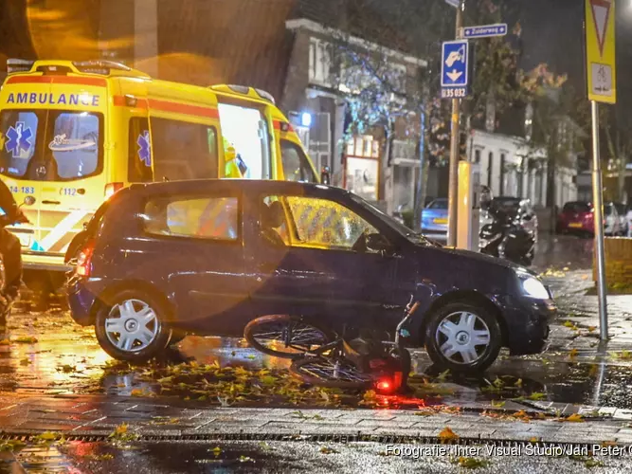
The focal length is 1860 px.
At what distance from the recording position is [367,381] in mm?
14534

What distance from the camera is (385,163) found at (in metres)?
68.2

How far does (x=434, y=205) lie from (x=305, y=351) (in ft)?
130

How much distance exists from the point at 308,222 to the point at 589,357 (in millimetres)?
3020

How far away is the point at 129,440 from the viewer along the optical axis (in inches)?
445

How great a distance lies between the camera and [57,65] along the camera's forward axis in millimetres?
23254

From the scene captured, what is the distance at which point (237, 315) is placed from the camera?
52.9 feet

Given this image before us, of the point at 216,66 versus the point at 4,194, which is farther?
the point at 216,66

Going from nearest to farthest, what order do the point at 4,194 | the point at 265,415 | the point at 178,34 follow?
the point at 265,415
the point at 4,194
the point at 178,34

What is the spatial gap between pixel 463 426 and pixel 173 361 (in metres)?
5.38

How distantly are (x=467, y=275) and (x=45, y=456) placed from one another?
614 centimetres

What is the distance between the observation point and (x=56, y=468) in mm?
10135

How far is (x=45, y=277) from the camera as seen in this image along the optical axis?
26497 mm

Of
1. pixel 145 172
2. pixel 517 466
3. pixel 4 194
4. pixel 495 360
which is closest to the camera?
pixel 517 466

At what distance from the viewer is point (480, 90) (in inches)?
2231

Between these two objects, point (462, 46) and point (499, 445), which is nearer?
point (499, 445)

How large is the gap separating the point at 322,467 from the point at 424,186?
46.2m

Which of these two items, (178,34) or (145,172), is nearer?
(145,172)

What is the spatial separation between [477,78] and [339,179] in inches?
304

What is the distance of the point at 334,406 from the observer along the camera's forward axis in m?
13.3

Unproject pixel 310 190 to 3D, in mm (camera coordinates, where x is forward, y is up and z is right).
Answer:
(16451, 416, -50)

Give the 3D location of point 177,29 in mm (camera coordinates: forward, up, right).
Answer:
(44462, 4961, -3315)

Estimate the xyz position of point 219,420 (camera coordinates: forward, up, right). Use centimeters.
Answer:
(1217, -120, -63)
